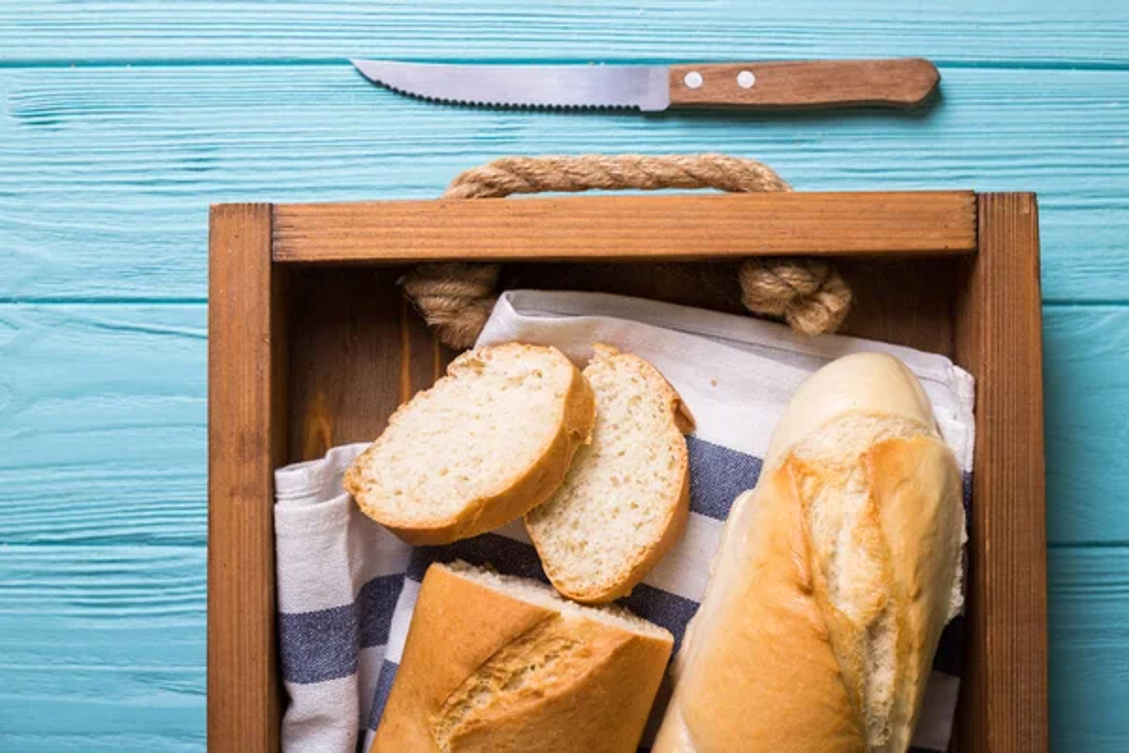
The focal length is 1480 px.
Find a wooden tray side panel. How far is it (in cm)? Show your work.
Position in the image: (631, 230)
Endpoints: (275, 230), (975, 224)
Apparent size = sqrt((975 - 275)^2 + (230 - 224)^2) = 700 px
True size: about 24.4 cm
Depth = focal length * true size / apparent size = 1480 * 24.4 / 700 = 51.6 cm
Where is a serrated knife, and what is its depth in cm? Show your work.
Position in the image: (668, 87)
Endpoints: (358, 64), (934, 87)
Apparent size = sqrt((934 - 358)^2 + (87 - 64)^2) = 576 px
True size: about 22.1 cm
Depth = focal length * true size / apparent size = 1480 * 22.1 / 576 = 56.8 cm
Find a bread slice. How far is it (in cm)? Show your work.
Position in the image: (618, 484)
Endpoints: (586, 601), (651, 366)
Apparent size = sqrt((651 - 586)^2 + (601 - 366)^2) = 244 px
True size: about 8.8 cm
Depth = focal length * true size / apparent size = 1480 * 8.8 / 244 = 53.4 cm
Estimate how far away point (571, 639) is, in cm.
50.1
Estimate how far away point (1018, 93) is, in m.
0.583
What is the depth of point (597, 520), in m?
0.532
